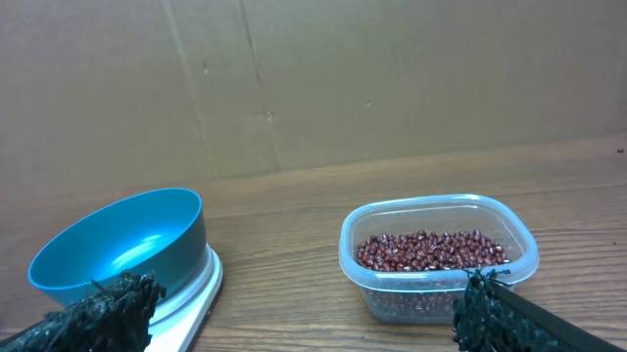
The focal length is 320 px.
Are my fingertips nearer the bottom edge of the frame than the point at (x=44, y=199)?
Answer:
yes
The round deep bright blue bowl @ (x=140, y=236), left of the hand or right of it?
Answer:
left
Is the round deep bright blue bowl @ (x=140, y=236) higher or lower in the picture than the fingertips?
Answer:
higher
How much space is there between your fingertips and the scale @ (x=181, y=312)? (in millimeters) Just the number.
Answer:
280
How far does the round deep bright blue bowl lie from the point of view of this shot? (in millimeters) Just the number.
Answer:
409
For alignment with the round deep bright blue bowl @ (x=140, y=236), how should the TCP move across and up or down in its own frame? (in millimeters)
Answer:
left by 222 / down by 171
